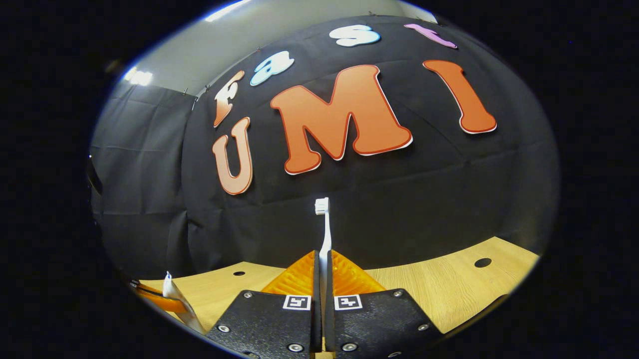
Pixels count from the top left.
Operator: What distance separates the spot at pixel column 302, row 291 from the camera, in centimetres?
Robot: The distance between the lens and the spot at pixel column 302, row 291 is 7.7 cm.
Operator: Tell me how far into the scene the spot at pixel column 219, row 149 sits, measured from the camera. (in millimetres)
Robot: Seen from the camera, the spot at pixel column 219, row 149 lies at a depth of 640 mm.
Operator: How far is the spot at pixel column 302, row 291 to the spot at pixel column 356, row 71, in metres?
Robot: Between the spot at pixel column 302, row 291 and the spot at pixel column 356, row 71, the distance is 0.551 m.
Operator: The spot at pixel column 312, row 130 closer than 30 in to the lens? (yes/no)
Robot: yes
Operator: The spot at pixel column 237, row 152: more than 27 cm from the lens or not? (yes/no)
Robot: yes
